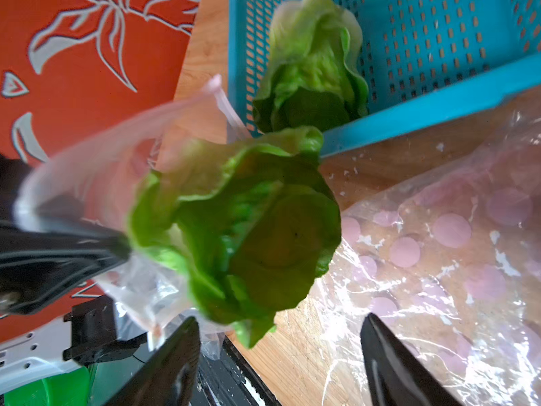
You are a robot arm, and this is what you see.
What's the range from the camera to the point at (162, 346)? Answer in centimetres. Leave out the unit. 7.9
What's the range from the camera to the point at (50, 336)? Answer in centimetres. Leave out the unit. 31.8
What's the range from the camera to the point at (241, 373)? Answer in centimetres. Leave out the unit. 32.5
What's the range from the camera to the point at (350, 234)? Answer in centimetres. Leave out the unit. 24.5
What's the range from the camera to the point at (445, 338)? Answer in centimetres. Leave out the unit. 18.2
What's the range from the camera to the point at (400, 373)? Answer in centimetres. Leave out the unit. 6.6
